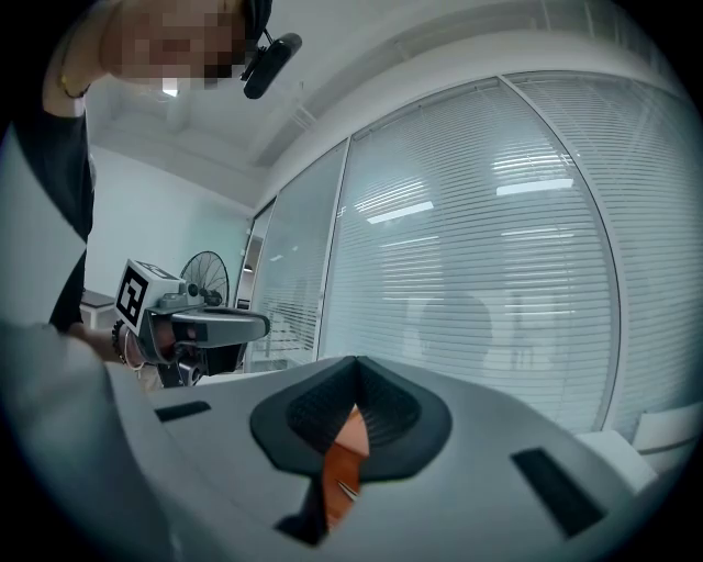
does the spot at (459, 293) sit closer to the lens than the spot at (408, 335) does Yep
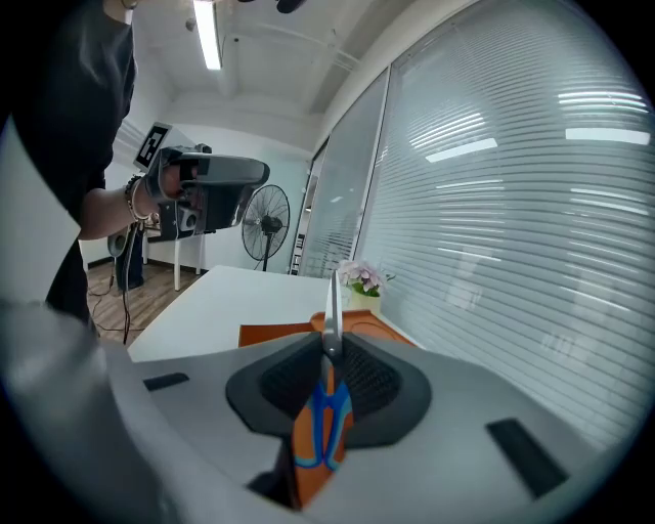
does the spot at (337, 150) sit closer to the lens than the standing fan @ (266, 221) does Yep
